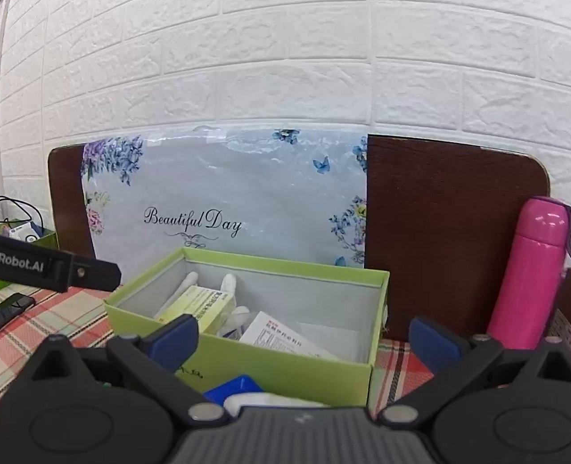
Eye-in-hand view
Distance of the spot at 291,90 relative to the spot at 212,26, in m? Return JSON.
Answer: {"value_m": 0.152}
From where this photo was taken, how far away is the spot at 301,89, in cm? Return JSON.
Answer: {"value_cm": 36.7}
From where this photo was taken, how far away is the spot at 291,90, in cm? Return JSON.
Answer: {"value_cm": 37.2}
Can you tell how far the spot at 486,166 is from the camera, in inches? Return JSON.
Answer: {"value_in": 11.7}
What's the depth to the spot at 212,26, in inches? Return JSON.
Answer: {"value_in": 14.9}
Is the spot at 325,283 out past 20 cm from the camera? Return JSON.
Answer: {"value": true}
